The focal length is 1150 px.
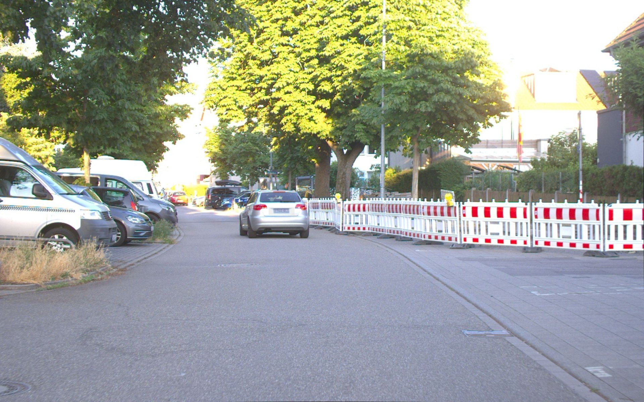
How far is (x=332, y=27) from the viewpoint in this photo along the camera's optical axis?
5143 centimetres

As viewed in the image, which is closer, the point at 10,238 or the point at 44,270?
the point at 44,270

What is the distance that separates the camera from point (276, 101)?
189 feet

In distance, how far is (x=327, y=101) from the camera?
175 ft

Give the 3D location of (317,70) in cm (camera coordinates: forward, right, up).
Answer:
(5146, -9, 562)

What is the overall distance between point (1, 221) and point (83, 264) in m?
3.71

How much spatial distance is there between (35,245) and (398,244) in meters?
11.5

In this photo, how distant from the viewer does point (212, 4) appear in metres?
22.2

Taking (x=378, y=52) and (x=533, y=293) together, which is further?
(x=378, y=52)

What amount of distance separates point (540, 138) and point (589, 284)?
5110 cm

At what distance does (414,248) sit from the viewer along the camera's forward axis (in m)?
28.2

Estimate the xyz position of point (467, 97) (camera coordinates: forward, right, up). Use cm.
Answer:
(3550, 455, 305)

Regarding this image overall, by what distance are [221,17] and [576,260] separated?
875cm

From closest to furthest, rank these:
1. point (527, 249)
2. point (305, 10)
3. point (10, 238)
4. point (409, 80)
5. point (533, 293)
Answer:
point (533, 293) < point (10, 238) < point (527, 249) < point (409, 80) < point (305, 10)

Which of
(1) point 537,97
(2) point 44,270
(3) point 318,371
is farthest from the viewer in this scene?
(1) point 537,97

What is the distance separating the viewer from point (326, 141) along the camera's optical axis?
56.0 metres

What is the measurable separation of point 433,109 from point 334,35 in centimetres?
1398

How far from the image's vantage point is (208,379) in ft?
28.6

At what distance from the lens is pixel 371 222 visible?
3666cm

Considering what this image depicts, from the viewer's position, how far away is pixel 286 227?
3223 centimetres

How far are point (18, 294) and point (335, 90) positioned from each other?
35.2m

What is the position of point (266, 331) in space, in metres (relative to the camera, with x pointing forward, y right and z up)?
(11.79, -0.55, -1.38)

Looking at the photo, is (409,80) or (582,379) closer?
(582,379)
